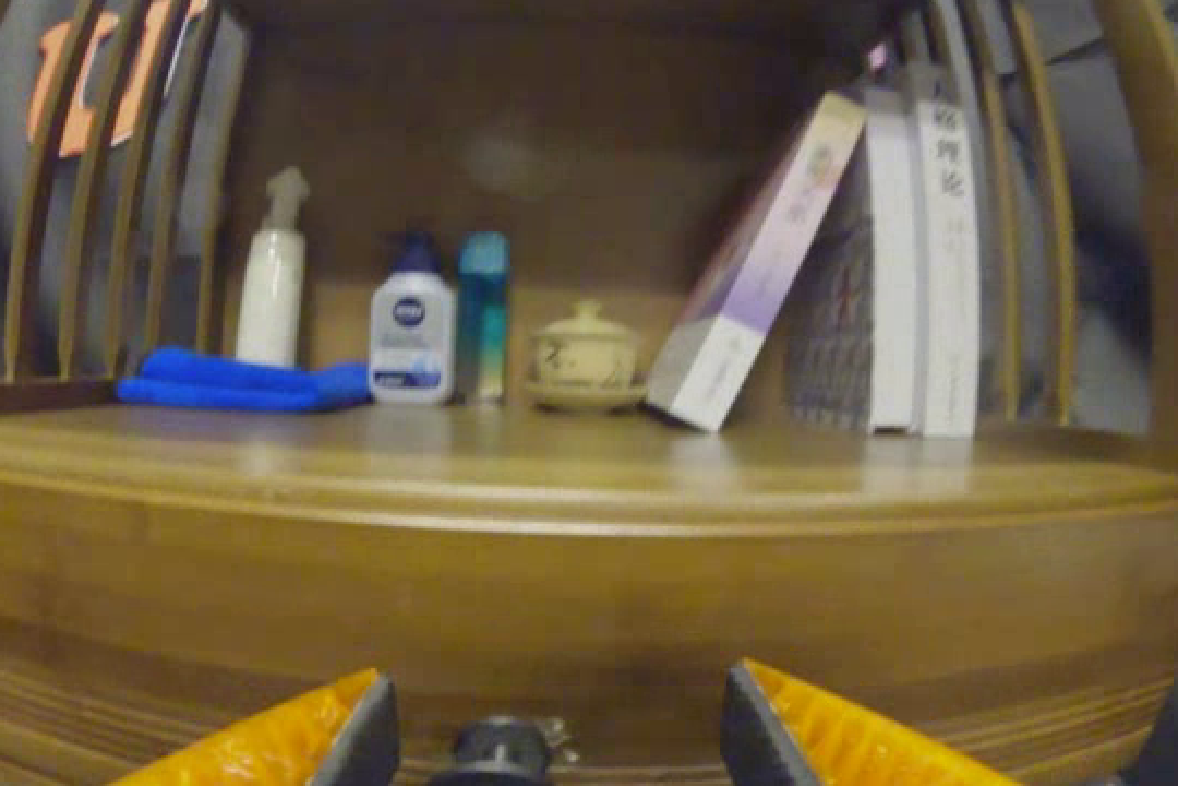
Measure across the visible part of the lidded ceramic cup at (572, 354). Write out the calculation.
True size ≈ 7.4 cm
Edge pixels: (531, 351), (644, 361)
Apparent size = √((644 - 531)² + (361 - 351)²) = 113 px
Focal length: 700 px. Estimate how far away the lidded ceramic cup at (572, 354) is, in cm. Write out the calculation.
Depth = focal length × true size / apparent size = 700 × 7.4 / 113 = 45.8 cm
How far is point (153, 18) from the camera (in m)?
0.364
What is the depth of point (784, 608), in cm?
18.1
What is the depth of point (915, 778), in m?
0.090
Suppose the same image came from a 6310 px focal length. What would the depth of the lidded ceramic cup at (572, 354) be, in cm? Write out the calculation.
Depth = focal length × true size / apparent size = 6310 × 7.4 / 113 = 413.2 cm
